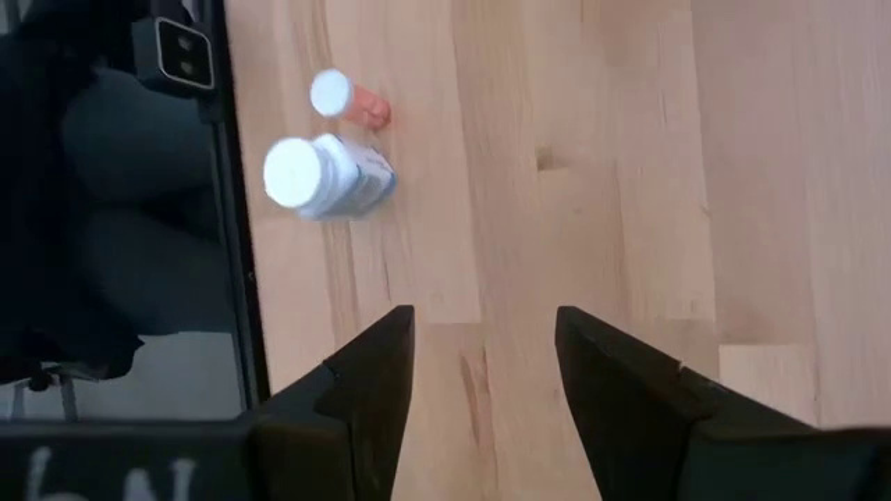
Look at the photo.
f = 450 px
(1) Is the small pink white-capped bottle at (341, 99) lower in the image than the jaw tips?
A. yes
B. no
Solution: B. no
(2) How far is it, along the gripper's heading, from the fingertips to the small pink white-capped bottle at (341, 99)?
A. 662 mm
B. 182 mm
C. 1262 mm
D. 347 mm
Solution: B. 182 mm
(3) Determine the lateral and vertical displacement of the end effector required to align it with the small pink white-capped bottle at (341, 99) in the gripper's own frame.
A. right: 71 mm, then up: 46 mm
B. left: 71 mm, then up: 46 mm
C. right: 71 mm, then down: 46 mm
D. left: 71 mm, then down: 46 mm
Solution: B. left: 71 mm, then up: 46 mm
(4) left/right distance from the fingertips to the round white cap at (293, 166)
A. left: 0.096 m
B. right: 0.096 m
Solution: A. left: 0.096 m
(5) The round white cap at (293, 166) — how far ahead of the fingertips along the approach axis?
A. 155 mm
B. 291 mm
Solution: A. 155 mm
